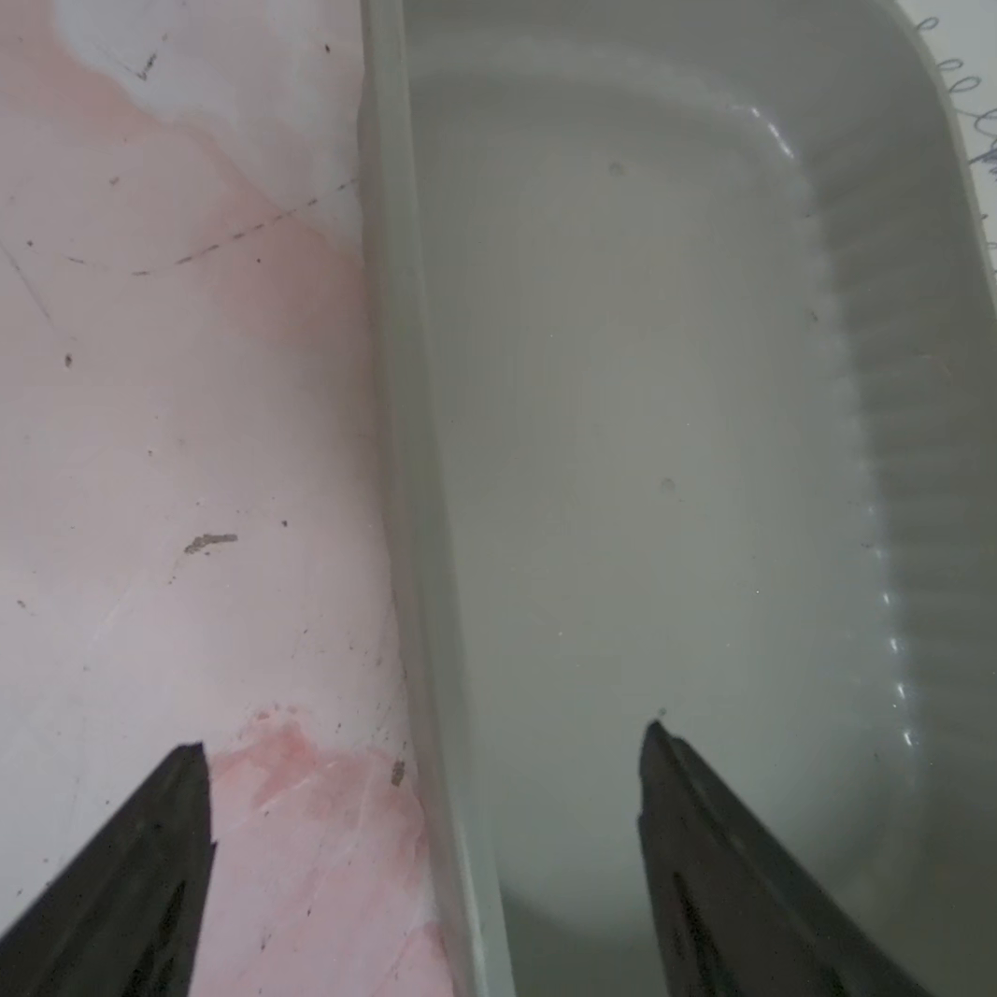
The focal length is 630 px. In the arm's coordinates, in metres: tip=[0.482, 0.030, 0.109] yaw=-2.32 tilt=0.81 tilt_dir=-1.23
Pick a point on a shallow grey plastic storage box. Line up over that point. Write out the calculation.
Shallow grey plastic storage box: at (719, 525)
Where the gripper would land: (287, 692)
Error right in the image ~ 0.169 m
Error up in the image ~ 0.048 m
Image right, in the arm's axes = (cos(yaw), sin(yaw)) = (cos(-2.32), sin(-2.32)) = (-0.681, -0.732)
Image up, in the arm's axes = (-sin(yaw), cos(yaw)) = (0.732, -0.681)
Move = error right * image right + error up * image up = 0.169 * (-0.681, -0.732) + 0.048 * (0.732, -0.681) = (-0.080, -0.156) m
New position = tip + move = (0.482, 0.030) + (-0.080, -0.156) = (0.402, -0.126) m
Distance to move = sqrt((-0.080)**2 + (-0.156)**2) = 0.175 m
Lined up to begin with (within 0.02 m)? 0.175 >= 0.02, so no
